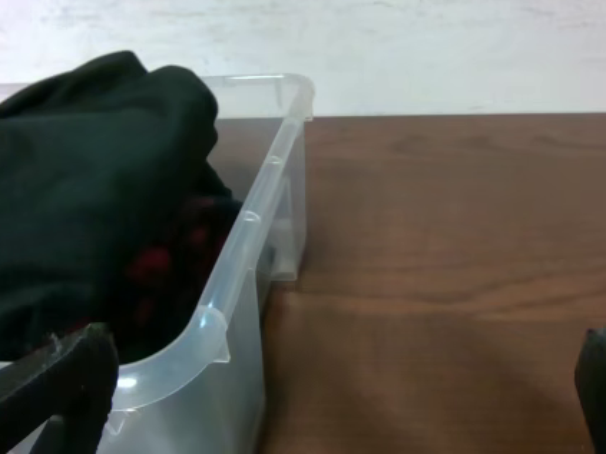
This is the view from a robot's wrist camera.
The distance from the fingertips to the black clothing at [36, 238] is 6 in.
